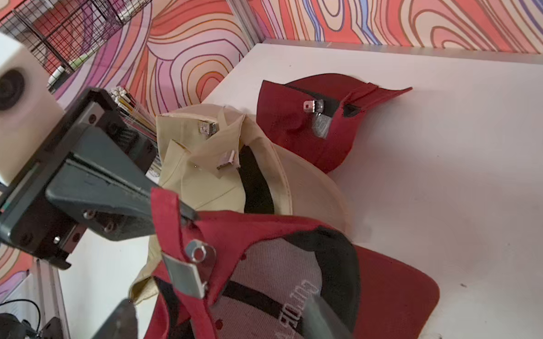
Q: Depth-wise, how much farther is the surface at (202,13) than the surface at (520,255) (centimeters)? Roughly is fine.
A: 40
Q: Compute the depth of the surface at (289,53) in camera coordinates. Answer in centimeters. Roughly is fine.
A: 72
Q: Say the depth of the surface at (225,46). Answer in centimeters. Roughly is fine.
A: 81
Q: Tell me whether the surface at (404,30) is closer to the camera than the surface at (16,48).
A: No
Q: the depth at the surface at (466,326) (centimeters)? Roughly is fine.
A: 32
